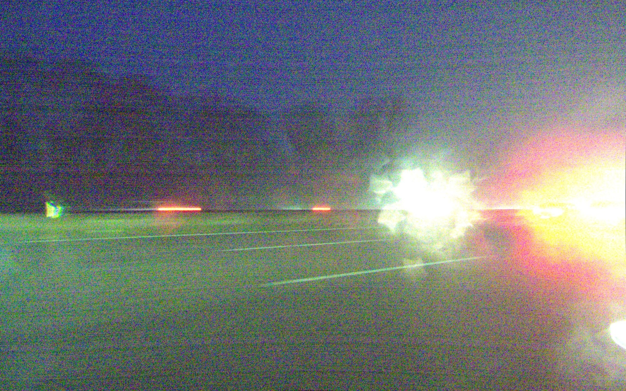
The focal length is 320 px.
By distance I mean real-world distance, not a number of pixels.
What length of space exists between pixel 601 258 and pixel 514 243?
2.62 m

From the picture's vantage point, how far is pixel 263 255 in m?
7.97

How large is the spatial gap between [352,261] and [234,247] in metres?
3.47

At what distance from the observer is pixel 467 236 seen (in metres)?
12.7

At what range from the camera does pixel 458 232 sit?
1353 cm

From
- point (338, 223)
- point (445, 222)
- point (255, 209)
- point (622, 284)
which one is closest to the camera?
point (622, 284)

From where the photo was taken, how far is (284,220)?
15.1 meters

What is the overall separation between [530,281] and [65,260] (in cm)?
950

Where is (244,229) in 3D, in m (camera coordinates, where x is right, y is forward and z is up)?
(-2.97, 13.46, -1.27)

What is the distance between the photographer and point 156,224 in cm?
1232

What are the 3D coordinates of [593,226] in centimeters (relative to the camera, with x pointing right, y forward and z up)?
(1402, 1616, -138)

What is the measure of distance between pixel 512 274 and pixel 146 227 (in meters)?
11.7

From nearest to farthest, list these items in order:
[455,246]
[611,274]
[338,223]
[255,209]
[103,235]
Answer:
[611,274] → [455,246] → [103,235] → [255,209] → [338,223]

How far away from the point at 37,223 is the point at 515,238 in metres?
16.7

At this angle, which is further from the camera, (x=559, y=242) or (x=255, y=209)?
(x=255, y=209)

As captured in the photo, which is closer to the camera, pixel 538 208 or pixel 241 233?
pixel 241 233

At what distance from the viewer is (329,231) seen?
1302cm

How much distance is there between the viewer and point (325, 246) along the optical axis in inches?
377

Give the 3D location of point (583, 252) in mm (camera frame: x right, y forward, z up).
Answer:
(7663, 9170, -1509)

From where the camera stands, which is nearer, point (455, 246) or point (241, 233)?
point (455, 246)

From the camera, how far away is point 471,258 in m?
7.96

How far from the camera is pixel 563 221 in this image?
17.2 meters

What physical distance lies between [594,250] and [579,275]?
4623 millimetres
